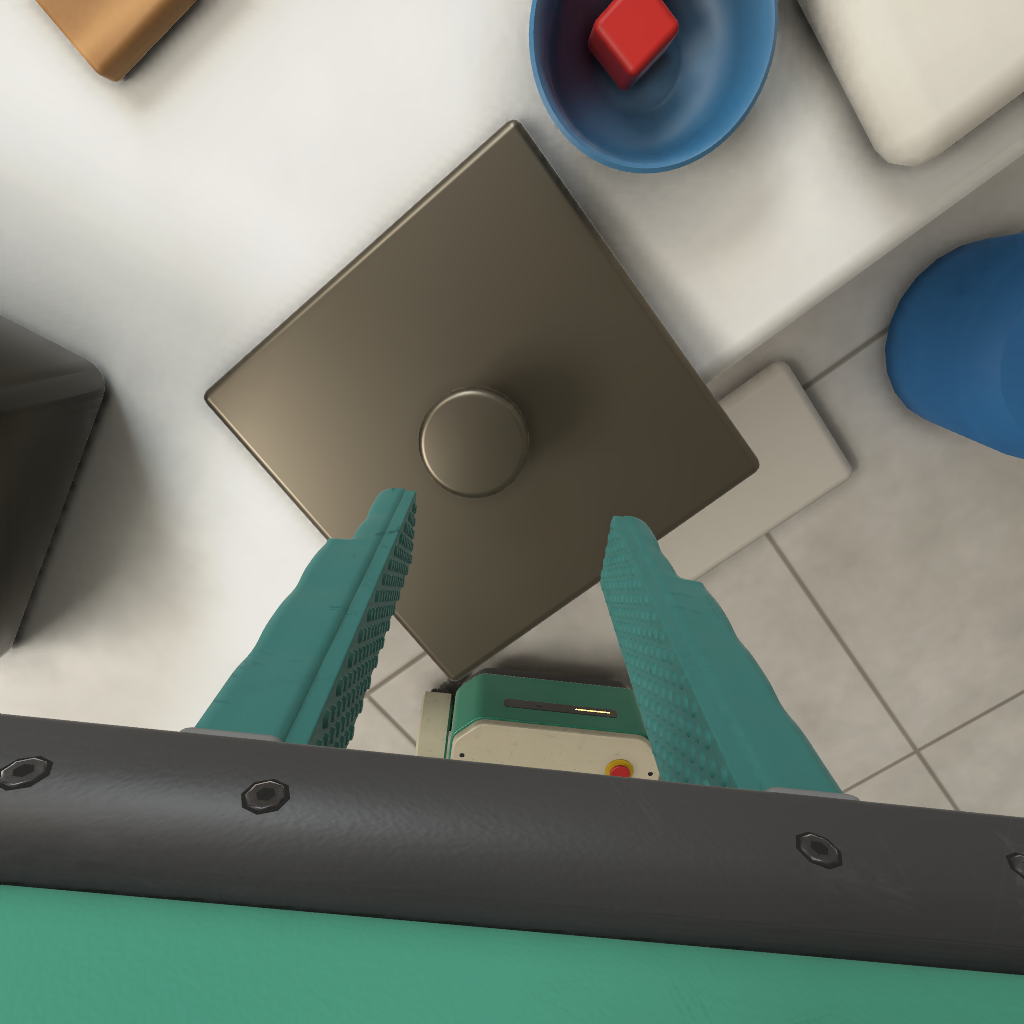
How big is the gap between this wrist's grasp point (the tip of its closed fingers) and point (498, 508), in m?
0.175

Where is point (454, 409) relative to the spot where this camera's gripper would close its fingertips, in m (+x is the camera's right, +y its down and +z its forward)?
(-0.028, -0.059, 0.116)

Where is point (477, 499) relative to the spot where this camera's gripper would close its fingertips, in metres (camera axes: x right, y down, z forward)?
(-0.020, -0.016, 0.174)

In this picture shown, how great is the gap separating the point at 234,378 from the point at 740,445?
286mm

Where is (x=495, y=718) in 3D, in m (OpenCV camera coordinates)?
(-0.027, 0.337, 1.074)

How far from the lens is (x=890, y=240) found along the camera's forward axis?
36.4 cm

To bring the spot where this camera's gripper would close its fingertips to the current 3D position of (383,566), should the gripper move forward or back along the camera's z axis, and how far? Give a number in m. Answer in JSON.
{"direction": "back", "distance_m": 0.059}

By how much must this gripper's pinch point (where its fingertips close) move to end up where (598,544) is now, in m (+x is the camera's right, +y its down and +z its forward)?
(0.051, 0.011, 0.178)

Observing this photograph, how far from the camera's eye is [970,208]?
1.018 m

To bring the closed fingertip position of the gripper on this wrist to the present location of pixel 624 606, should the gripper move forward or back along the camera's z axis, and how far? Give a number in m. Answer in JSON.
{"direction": "back", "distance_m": 0.032}

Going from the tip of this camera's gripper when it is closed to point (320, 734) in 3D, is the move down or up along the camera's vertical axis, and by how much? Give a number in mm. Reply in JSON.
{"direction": "down", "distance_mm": 25}

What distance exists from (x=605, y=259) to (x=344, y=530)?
21.1cm

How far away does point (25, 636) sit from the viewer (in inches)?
17.25

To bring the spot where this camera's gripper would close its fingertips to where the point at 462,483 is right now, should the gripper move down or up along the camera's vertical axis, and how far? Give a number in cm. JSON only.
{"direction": "up", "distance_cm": 2.3}

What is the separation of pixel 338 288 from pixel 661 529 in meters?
0.224

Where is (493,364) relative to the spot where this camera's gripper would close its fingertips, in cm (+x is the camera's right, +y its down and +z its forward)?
(-1.0, -8.9, 15.4)

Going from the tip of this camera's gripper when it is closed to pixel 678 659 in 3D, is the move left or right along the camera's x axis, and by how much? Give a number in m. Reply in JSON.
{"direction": "right", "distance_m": 0.033}

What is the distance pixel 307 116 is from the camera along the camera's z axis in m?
0.339

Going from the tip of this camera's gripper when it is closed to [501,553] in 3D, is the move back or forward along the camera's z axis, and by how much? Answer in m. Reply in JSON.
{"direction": "forward", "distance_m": 0.182}

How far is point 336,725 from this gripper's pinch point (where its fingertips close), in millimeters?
105
